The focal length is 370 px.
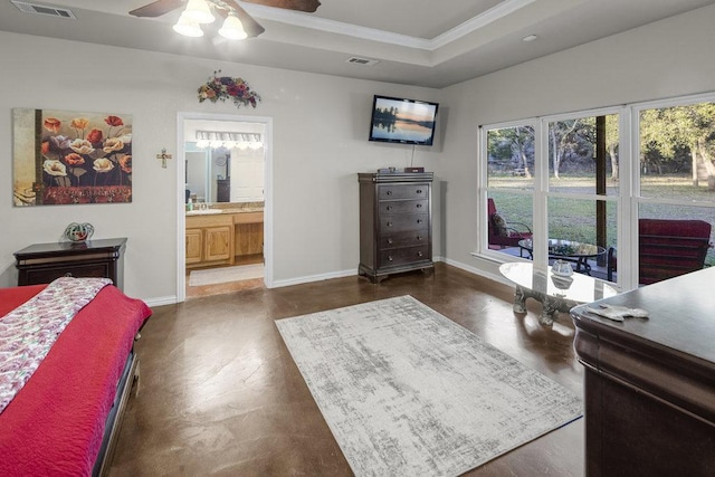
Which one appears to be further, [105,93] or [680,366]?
[105,93]

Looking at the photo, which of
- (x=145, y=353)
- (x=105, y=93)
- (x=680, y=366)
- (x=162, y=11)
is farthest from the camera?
(x=105, y=93)

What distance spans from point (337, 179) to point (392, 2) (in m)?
2.21

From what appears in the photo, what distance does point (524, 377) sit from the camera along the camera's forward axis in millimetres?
2576

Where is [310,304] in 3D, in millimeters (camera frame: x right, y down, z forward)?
(-528, 732, 4156)

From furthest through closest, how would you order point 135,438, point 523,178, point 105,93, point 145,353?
point 523,178, point 105,93, point 145,353, point 135,438

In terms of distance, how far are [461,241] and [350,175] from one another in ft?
6.33

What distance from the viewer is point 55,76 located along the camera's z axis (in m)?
3.59

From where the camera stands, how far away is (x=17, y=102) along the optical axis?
11.4 feet

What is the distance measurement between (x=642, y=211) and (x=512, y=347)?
1.89m

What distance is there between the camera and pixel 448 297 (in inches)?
169

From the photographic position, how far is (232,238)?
600 cm

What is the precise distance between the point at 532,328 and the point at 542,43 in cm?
279

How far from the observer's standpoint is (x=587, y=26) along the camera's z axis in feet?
10.8

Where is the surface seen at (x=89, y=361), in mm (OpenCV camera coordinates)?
(-1077, 495, 1506)

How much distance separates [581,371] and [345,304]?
2282mm

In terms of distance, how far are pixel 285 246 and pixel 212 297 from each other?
107cm

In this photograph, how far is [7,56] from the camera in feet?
11.2

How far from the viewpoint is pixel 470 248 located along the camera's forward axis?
17.7 ft

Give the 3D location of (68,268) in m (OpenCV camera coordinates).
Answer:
(-2.56, 0.27, 3.31)

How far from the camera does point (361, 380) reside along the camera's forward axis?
2574mm

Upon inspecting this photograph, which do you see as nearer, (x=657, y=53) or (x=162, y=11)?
(x=162, y=11)

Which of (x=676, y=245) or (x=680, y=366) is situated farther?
(x=676, y=245)
